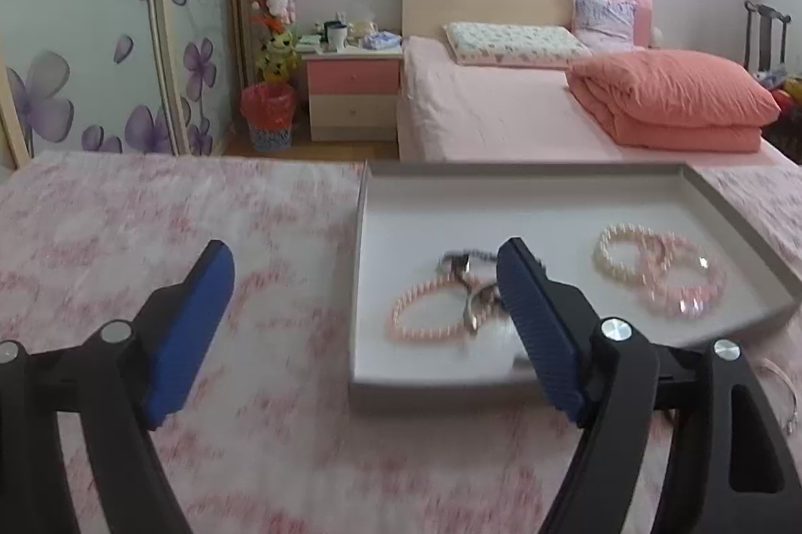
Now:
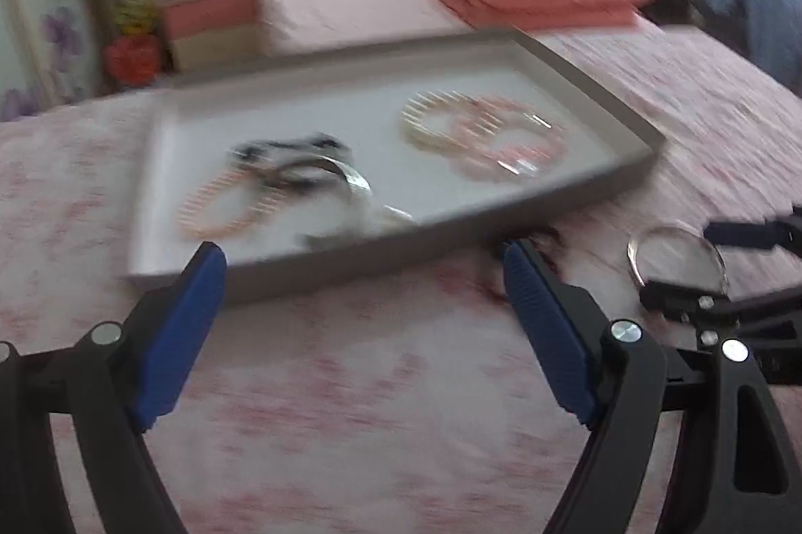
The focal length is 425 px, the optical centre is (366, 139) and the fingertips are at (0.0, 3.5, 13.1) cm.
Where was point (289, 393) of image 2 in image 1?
[489, 497]
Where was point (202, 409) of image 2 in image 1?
[403, 504]
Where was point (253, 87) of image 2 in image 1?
[447, 187]
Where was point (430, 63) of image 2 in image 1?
[609, 190]
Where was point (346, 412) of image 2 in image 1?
[534, 517]
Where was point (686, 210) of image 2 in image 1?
out of view
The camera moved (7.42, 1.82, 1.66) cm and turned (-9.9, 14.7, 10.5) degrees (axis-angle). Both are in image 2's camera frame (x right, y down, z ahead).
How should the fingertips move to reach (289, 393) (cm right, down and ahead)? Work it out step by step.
In image 1: (489, 497)
Lens distortion: too large to triangulate
Estimated depth ~ 15.2 cm
Right of the camera ~ -3.2 cm
Down from the camera ~ 10.6 cm
From the fingertips = (right, down, depth) - fingertips = (-3.2, 10.6, 15.2) - (0.0, 3.5, 13.1) = (-3.2, 7.1, 2.1) cm
Is that point where the fingertips would close? no
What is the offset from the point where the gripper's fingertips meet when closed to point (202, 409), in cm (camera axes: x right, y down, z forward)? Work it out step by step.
In image 1: (403, 504)
Lens distortion: too large to triangulate
Estimated depth ~ 14.3 cm
Right of the camera ~ -7.0 cm
Down from the camera ~ 11.4 cm
From the fingertips = (right, down, depth) - fingertips = (-7.0, 11.4, 14.3) - (0.0, 3.5, 13.1) = (-7.0, 7.9, 1.2) cm
Is that point where the fingertips would close? no
